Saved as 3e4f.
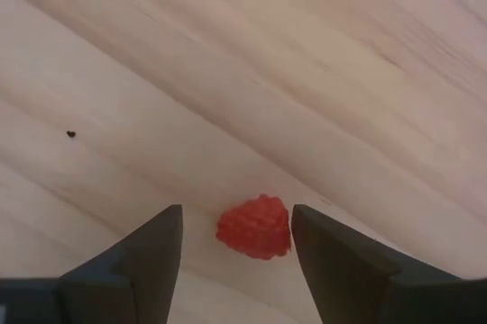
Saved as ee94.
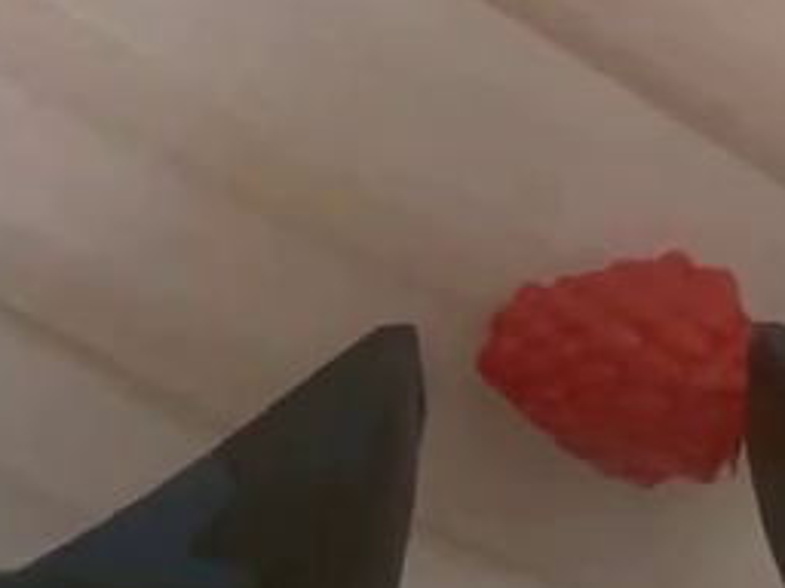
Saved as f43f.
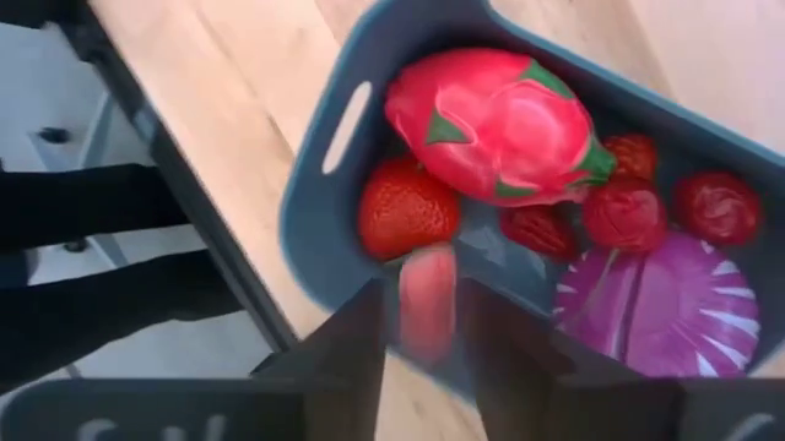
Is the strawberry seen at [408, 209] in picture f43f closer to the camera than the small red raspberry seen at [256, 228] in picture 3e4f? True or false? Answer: false
